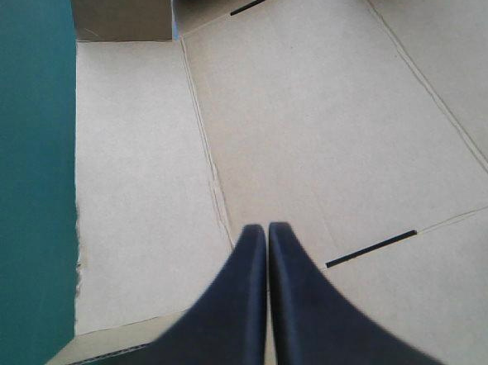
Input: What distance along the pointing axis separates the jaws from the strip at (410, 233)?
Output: Approximately 13.0 cm.
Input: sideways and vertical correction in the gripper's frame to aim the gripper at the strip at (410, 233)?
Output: 9.7 cm to the right, then 7.7 cm down.
